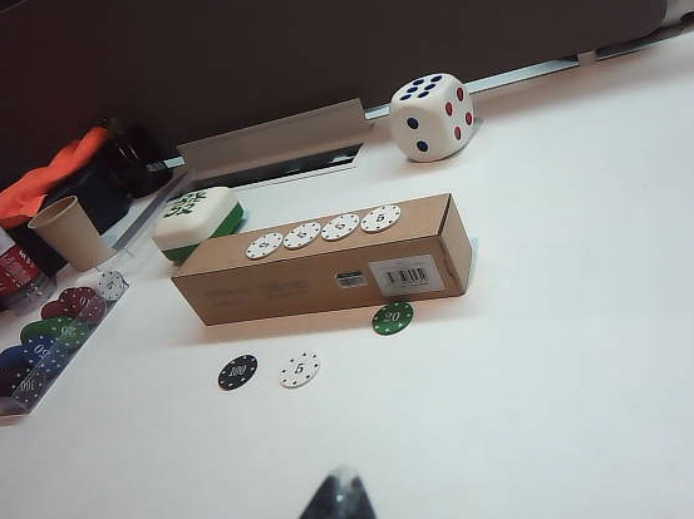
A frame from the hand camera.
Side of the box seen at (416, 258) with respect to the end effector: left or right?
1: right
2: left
1
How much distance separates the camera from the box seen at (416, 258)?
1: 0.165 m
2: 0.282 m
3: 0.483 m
3
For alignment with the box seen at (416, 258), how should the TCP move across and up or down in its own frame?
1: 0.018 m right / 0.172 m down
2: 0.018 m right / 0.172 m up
1
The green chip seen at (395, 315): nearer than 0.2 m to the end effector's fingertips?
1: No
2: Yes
1
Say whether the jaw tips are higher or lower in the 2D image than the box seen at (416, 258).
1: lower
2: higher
1
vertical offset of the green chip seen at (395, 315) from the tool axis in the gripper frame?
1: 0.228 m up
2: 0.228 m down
2
